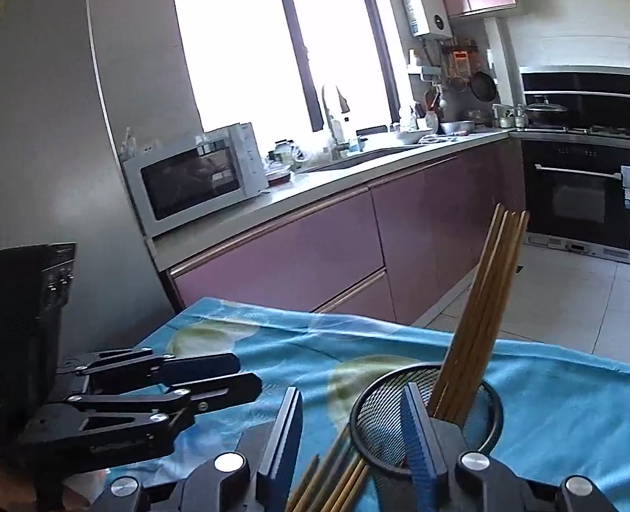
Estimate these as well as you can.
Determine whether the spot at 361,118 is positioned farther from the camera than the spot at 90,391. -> yep
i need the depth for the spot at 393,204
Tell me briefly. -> About 1.30 meters from the camera.
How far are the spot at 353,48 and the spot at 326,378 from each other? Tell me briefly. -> roughly 2.24 meters
